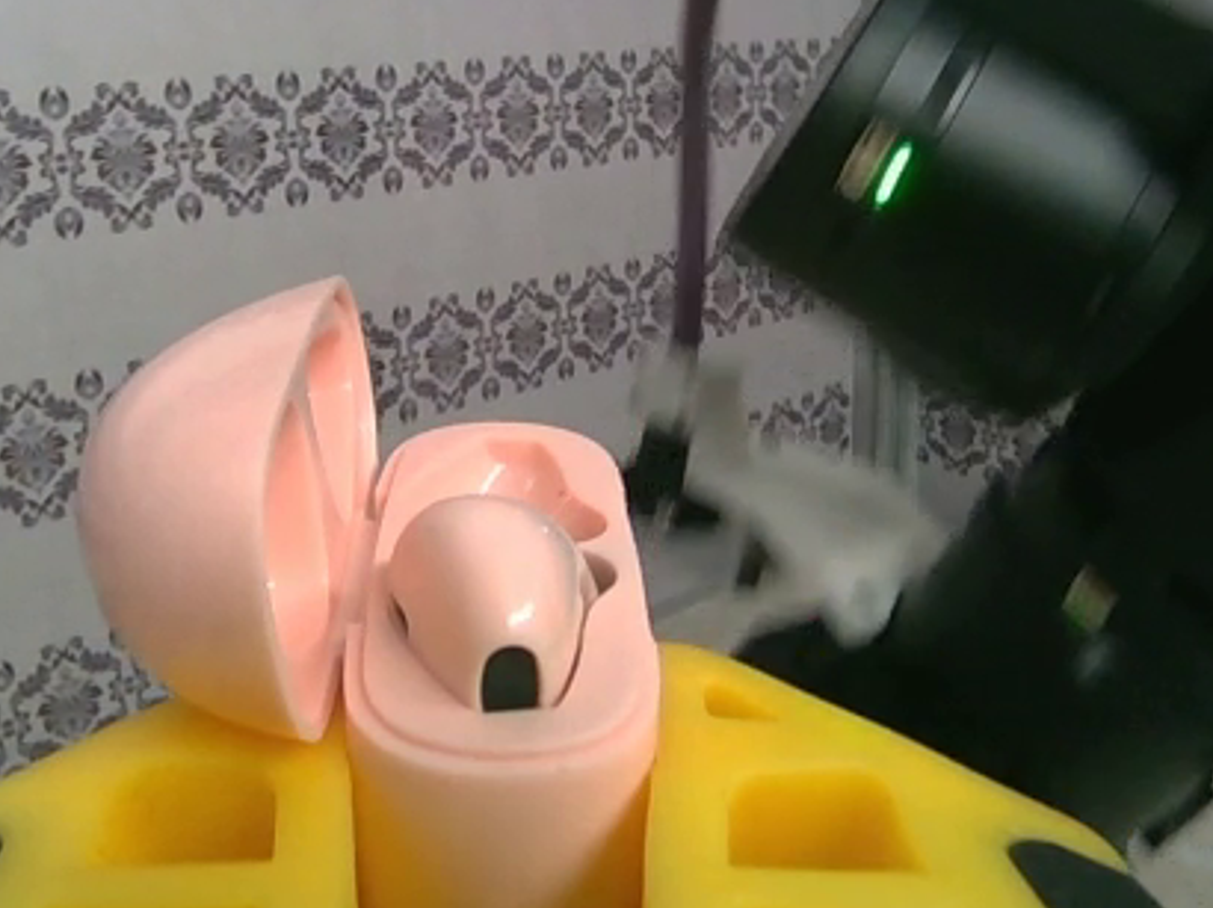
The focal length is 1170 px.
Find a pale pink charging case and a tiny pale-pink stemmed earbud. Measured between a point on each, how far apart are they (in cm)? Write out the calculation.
Pale pink charging case: at (238, 522), depth ~ 6.6 cm
Tiny pale-pink stemmed earbud: at (495, 590), depth ~ 7.1 cm
Offset across the image ~ 1.5 cm
Depth offset = 7.1 - 6.6 = 0.5 cm
Total distance = sqrt(offset across the image**2 + depth offset**2) = sqrt(1.5**2 + 0.5**2) = 1.6 cm
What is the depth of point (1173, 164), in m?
0.17
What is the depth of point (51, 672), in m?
0.57
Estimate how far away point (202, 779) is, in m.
0.07
